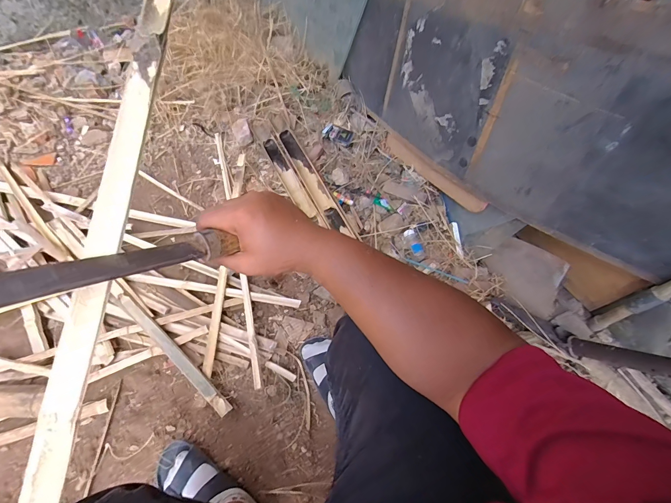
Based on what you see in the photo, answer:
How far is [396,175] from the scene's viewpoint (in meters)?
1.061

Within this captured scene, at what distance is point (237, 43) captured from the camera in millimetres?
1290

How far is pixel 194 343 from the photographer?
80.4 centimetres

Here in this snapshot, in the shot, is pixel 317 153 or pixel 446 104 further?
pixel 317 153

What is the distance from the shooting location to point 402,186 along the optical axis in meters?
1.043

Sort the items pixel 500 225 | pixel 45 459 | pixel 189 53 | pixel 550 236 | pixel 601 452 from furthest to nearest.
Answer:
1. pixel 189 53
2. pixel 500 225
3. pixel 550 236
4. pixel 45 459
5. pixel 601 452

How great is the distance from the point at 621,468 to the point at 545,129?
0.653 meters

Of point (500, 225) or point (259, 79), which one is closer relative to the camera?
point (500, 225)

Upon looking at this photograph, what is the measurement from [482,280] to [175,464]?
0.868 m

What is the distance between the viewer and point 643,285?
27.85 inches

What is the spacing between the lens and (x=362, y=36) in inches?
44.76

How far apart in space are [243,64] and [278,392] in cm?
122.3

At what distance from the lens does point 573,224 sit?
2.339 ft

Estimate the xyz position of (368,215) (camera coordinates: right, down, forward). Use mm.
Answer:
(105, -115, 1028)

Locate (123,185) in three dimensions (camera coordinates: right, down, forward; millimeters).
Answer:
(-186, -58, 280)

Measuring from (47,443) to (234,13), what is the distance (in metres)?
1.657

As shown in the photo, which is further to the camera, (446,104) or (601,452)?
(446,104)

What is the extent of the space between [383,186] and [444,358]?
2.643ft

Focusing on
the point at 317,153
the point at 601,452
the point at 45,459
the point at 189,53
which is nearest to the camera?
the point at 601,452

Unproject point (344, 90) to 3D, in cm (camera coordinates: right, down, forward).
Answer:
(3.5, -63.5, 125.2)

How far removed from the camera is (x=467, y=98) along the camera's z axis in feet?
2.576

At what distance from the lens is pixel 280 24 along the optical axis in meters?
1.469

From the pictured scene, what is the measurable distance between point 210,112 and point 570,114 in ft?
3.781
